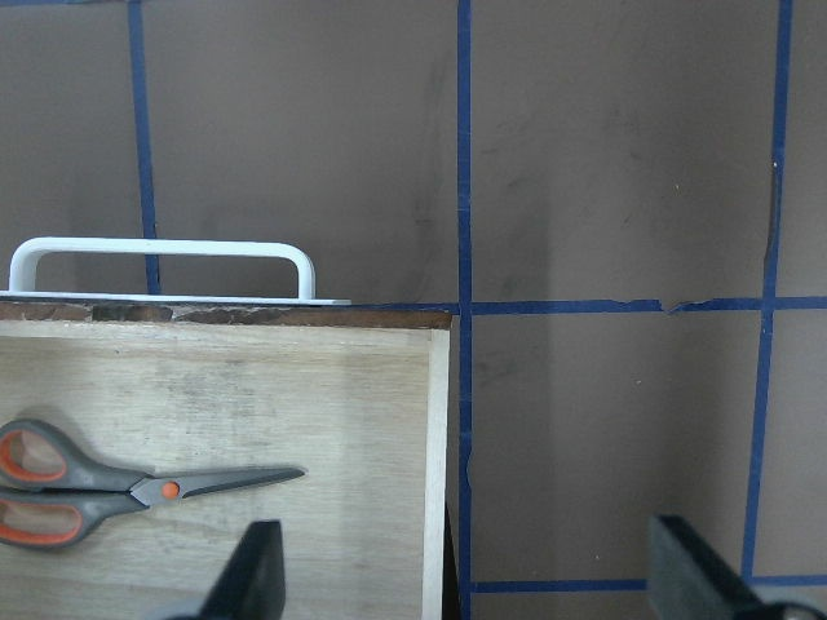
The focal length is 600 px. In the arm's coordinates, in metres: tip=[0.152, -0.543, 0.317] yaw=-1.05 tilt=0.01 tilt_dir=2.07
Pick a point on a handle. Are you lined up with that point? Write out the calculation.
Handle: pixel (39, 457)
Spot straight below the gripper: (443, 391)
Error right in the image ≈ -0.241 m
Error up in the image ≈ -0.044 m
Image right, in the arm's axes = (cos(yaw), sin(yaw)) = (cos(-1.05), sin(-1.05)) = (0.498, -0.867)
Image up, in the arm's axes = (-sin(yaw), cos(yaw)) = (0.867, 0.498)
Move = error right · image right + error up · image up = -0.241 · (0.498, -0.867) + (-0.044) · (0.867, 0.498) = (-0.158, 0.187) m
Goal = tip + move = (0.152, -0.543) + (-0.158, 0.187) = (-0.006, -0.356) m
Length of the move = √((-0.158)² + 0.187²) = 0.245 m
Lined up (within 0.02 m)? 0.245 ≥ 0.02, so no
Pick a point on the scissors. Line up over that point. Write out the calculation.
Scissors: pixel (70, 491)
Spot straight below the gripper: (443, 391)
Error right in the image ≈ -0.224 m
Error up in the image ≈ -0.064 m
Image right, in the arm's axes = (cos(yaw), sin(yaw)) = (cos(-1.05), sin(-1.05)) = (0.498, -0.867)
Image up, in the arm's axes = (-sin(yaw), cos(yaw)) = (0.867, 0.498)
Move = error right · image right + error up · image up = -0.224 · (0.498, -0.867) + (-0.064) · (0.867, 0.498) = (-0.167, 0.162) m
Goal = tip + move = (0.152, -0.543) + (-0.167, 0.162) = (-0.015, -0.381) m
Length of the move = √((-0.167)² + 0.162²) = 0.233 m
Lined up before the move (within 0.02 m)? 0.233 ≥ 0.02, so no
